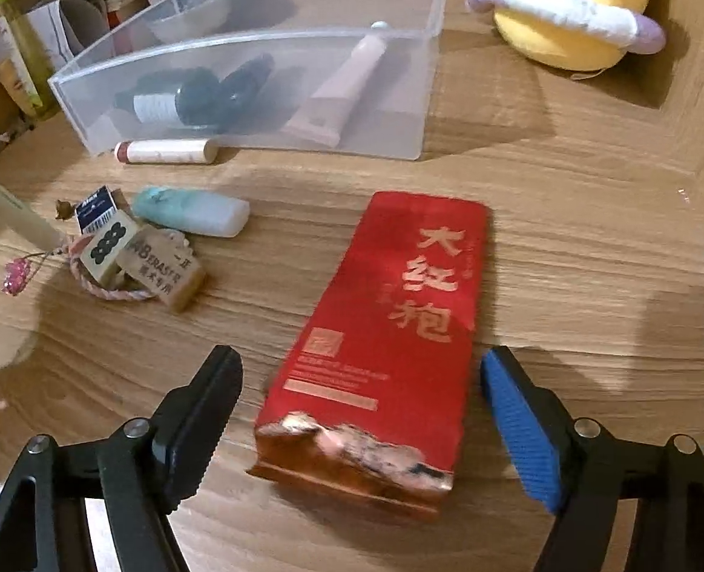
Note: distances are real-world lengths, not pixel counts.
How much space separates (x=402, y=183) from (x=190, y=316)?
11.6 cm

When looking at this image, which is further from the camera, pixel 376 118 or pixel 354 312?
pixel 376 118

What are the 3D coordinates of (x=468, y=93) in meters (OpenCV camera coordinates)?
(0.078, -0.128, 0.217)

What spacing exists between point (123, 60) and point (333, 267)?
168mm

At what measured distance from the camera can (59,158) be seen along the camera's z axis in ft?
0.811

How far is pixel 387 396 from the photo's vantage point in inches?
3.82

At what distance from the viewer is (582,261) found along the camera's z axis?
141mm

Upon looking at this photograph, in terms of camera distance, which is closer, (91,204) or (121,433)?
(121,433)

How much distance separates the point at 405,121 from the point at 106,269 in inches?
6.19

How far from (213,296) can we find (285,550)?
10.4 centimetres

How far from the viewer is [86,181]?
0.217 meters

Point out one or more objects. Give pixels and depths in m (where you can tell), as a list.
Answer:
- mahjong-tile eraser [107, 243]: 0.152 m
- tag [166, 267]: 0.144 m
- dark blue box [98, 209]: 0.185 m
- clear bin [269, 55]
- mint tube [190, 212]: 0.162 m
- pink cord [112, 291]

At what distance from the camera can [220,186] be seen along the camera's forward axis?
0.190 meters

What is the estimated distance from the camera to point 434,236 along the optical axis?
0.144 metres

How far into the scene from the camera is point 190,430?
0.253 feet

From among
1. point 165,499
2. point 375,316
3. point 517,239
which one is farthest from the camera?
point 517,239

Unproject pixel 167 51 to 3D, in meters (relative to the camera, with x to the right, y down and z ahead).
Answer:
(-0.096, -0.117, 0.146)

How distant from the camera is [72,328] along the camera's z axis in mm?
150
